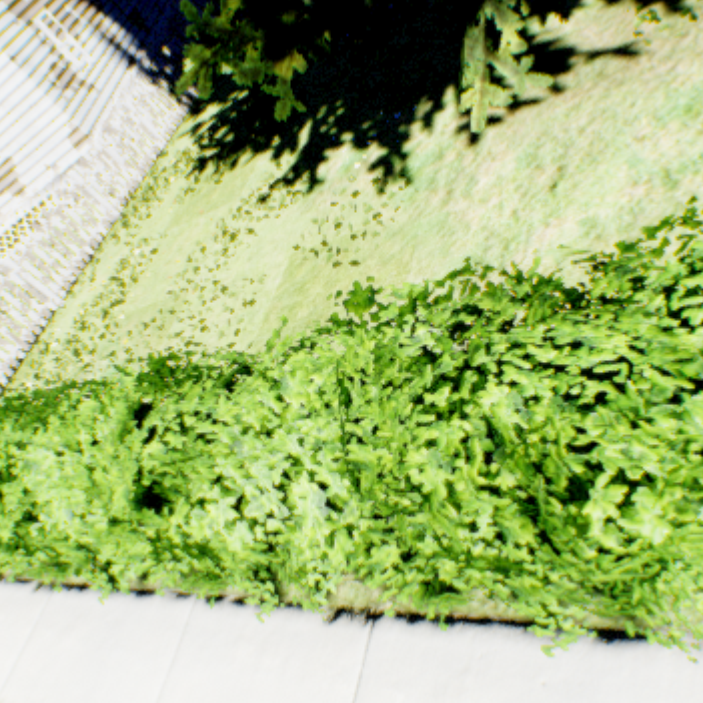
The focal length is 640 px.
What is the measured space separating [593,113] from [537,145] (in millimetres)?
569

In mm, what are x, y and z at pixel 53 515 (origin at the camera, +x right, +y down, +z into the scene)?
(-2097, 1159, 4461)

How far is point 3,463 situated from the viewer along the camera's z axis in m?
4.77

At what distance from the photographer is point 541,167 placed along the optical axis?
6.18 metres

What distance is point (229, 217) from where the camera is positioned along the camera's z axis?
1018 cm

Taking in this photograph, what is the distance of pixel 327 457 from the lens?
262 centimetres

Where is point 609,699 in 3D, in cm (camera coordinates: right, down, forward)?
(124, 168, 303)

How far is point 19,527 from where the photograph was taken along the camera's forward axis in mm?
5420

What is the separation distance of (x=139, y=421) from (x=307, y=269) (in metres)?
3.60

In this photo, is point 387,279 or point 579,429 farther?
point 387,279

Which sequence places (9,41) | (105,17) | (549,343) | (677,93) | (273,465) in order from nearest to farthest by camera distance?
(549,343), (273,465), (677,93), (9,41), (105,17)

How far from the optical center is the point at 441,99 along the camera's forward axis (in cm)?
834

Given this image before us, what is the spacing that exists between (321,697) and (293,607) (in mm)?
699

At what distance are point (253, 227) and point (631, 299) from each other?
24.9 feet

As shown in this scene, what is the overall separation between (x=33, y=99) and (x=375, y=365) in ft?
50.5

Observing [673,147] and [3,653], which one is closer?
[673,147]

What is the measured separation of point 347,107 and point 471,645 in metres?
8.54

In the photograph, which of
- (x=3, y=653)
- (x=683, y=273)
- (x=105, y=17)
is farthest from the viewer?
(x=105, y=17)

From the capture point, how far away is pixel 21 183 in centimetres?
1644

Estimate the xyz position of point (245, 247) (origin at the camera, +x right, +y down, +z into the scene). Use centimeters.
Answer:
(-150, -146, 910)

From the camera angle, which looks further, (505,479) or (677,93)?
(677,93)

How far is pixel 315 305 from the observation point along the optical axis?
703 centimetres

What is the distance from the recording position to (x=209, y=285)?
29.6ft
